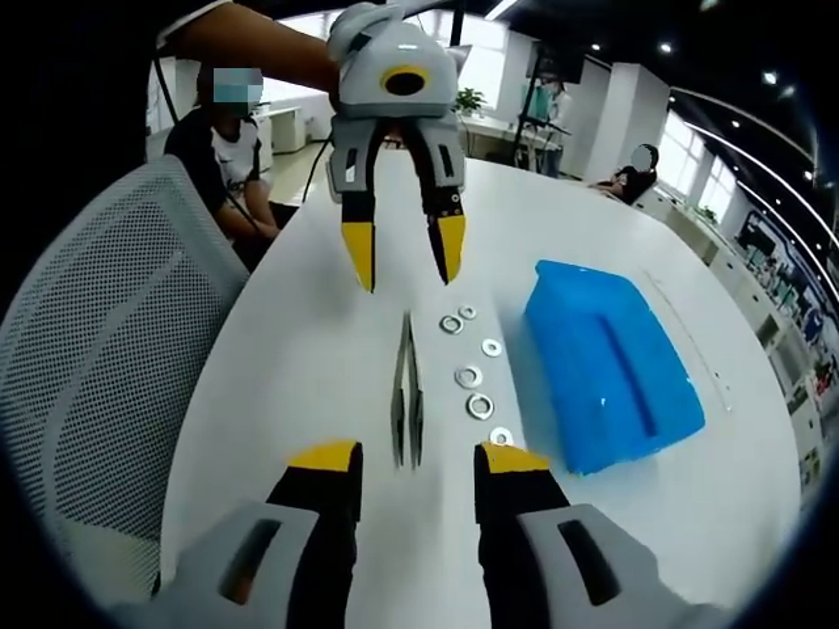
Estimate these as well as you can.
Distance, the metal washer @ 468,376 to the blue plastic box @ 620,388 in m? 0.142 m
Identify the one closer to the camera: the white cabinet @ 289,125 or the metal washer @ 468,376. The metal washer
